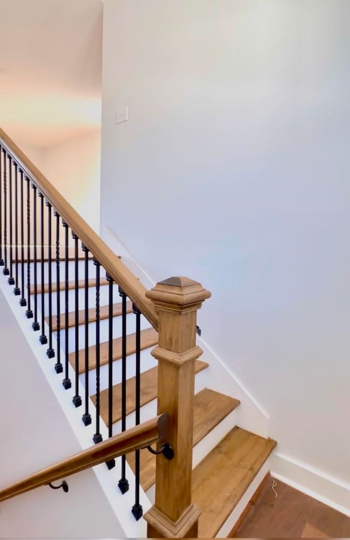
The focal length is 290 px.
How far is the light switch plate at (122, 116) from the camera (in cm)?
250.6
